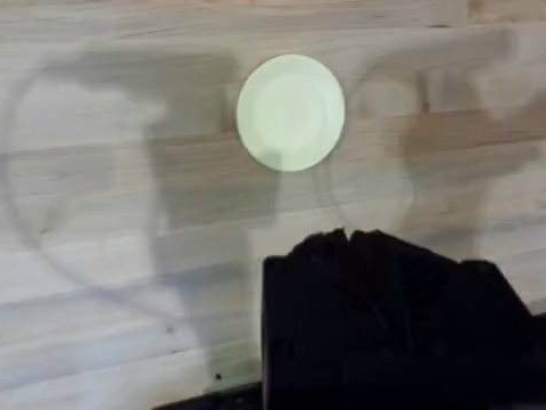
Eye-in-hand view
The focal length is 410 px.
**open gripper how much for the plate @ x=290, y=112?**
Width-wise, the plate @ x=290, y=112 comes in at 116 mm.

